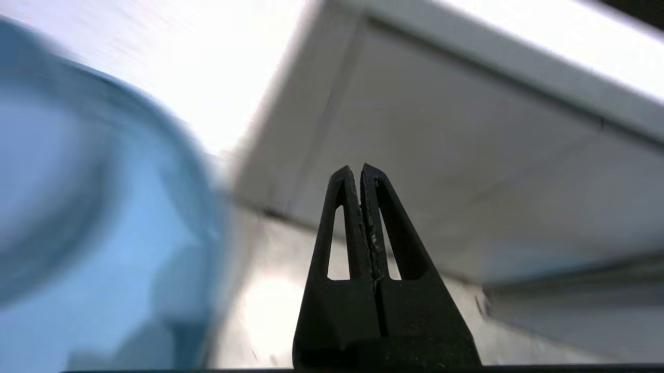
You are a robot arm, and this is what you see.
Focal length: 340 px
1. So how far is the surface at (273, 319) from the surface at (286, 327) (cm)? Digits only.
4.3
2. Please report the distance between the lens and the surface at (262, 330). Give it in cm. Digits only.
96.2
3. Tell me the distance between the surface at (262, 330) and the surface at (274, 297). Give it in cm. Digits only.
9.6
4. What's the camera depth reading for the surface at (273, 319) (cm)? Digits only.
97.8
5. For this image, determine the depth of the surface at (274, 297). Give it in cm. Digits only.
100.1
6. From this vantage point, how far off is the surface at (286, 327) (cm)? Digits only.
98.2
